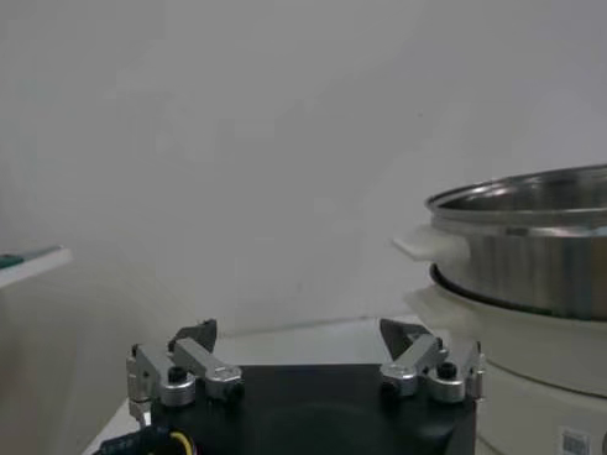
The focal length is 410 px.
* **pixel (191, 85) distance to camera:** 68.6 cm
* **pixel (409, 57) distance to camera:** 65.9 cm
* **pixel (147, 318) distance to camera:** 75.5 cm
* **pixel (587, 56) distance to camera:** 64.3 cm
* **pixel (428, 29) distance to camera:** 65.1 cm
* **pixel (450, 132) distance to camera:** 67.1 cm
